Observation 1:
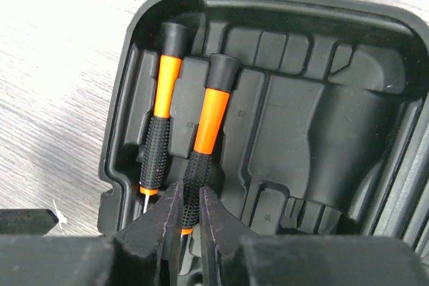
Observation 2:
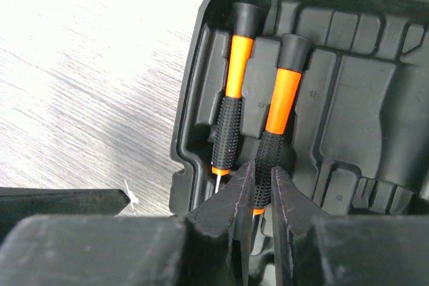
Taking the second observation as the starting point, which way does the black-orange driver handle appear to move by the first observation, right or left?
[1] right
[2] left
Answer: 2
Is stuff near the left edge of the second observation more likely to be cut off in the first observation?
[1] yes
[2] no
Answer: 1
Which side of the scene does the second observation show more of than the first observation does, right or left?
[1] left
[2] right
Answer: 1
